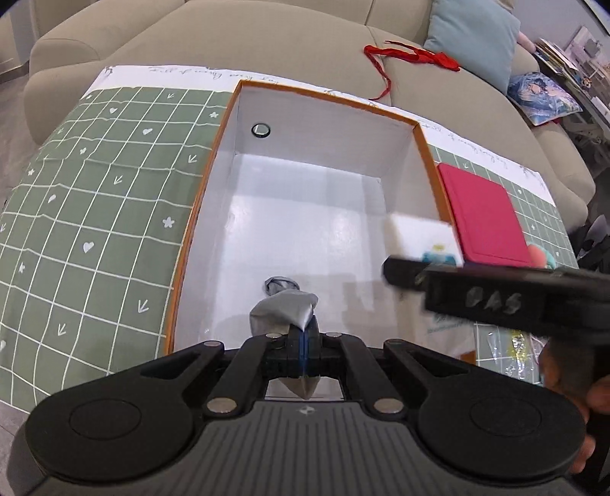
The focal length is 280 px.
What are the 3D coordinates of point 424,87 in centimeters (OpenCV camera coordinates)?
(31.6, -45.0, 61.5)

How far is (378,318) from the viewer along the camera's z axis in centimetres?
30.2

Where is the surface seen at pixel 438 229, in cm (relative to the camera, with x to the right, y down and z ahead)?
(9.3, -1.8, 18.5)

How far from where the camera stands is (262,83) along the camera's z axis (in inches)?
10.18

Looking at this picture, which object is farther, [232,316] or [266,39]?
[266,39]

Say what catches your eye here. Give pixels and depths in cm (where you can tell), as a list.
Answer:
- orange-rimmed box [206, 183]: 19.7 cm
- grey silky cloth [280, 309]: 13.8 cm
- blue cushion [477, 38]
- red ribbon [414, 57]: 64.4 cm
- beige sofa [305, 42]: 58.4 cm

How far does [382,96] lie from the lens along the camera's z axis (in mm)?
562

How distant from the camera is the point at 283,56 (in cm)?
52.8

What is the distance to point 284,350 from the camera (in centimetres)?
10.4

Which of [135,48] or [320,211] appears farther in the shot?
[135,48]

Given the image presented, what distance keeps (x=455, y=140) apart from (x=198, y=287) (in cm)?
58.3

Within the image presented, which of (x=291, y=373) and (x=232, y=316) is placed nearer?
(x=291, y=373)

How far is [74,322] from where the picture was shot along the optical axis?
21.6cm

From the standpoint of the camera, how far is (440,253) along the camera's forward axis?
0.178 meters

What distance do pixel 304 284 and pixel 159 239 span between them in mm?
165

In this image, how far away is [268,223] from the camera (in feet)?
1.049

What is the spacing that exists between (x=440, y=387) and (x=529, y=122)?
51.39 inches

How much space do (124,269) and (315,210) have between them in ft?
0.758
